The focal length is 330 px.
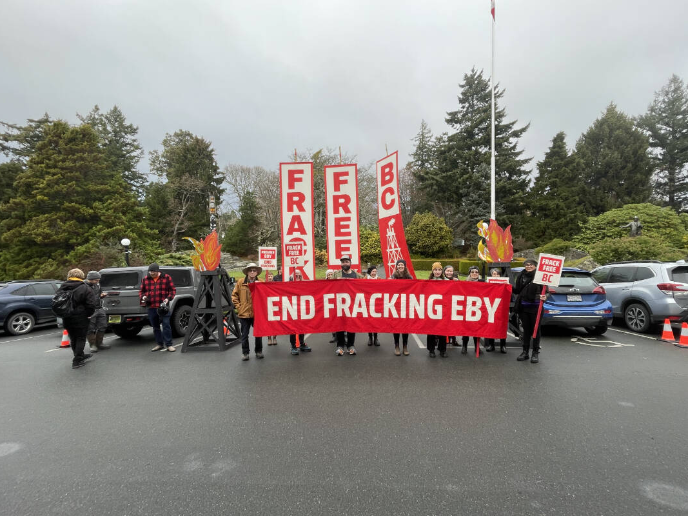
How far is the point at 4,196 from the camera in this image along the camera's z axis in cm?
2917

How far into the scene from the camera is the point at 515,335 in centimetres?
696

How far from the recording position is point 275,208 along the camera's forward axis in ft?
103

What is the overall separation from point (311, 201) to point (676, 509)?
8.54 m

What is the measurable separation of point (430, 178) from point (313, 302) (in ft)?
96.4

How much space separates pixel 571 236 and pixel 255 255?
3000cm

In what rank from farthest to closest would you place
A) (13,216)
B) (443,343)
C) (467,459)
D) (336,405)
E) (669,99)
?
(669,99) > (13,216) > (443,343) > (336,405) > (467,459)

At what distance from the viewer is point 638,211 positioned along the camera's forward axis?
23.1 m

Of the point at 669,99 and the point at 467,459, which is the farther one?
the point at 669,99

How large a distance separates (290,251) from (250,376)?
4.67 meters

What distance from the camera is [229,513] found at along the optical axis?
2.29 m

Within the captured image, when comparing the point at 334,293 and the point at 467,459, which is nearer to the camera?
the point at 467,459

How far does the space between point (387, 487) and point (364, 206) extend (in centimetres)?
3121

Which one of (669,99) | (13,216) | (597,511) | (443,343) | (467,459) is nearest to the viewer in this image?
(597,511)

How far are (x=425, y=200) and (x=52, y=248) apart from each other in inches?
1250

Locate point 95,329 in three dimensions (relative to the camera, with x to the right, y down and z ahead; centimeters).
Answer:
(-530, 152, 729)

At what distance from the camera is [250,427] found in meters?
3.54

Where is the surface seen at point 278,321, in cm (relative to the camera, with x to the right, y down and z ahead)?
(-126, 123, 648)

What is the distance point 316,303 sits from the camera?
6457 millimetres

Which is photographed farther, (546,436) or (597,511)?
(546,436)

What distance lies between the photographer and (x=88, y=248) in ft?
71.6

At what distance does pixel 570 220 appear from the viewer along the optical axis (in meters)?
29.3

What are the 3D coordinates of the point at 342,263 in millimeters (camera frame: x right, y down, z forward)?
(-17, 115, 7016)
